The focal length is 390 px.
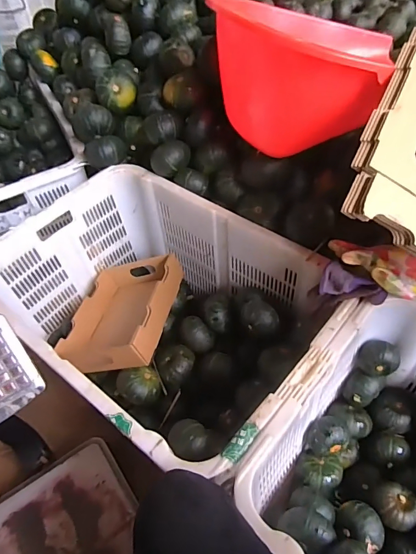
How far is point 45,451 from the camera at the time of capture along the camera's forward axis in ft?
2.658

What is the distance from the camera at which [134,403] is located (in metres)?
0.763

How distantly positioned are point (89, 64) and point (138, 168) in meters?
0.299

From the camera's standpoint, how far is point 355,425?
0.747m

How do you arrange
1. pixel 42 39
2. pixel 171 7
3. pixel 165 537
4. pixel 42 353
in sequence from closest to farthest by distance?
pixel 165 537
pixel 42 353
pixel 171 7
pixel 42 39

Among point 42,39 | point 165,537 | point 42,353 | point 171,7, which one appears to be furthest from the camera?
point 42,39

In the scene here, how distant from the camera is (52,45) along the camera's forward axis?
1.261m

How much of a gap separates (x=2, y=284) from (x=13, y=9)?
5.698 ft

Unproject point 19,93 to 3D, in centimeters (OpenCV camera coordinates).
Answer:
(-58.4, -56.2, 130.8)

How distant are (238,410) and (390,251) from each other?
37.8 centimetres

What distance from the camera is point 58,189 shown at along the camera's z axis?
101.2 centimetres

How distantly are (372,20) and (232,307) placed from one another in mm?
924

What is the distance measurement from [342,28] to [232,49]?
319 mm

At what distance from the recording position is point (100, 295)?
3.268 ft

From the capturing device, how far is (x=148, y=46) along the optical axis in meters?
1.032

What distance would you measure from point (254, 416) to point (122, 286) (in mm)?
596

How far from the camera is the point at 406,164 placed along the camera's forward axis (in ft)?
1.757

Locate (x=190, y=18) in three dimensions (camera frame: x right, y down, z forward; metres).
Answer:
(-0.041, -0.618, 1.027)

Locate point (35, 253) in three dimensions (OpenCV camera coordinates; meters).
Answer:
(-0.385, -0.048, 0.904)

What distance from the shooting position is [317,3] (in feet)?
3.625

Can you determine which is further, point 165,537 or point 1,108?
point 1,108

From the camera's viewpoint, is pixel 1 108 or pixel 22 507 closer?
pixel 22 507
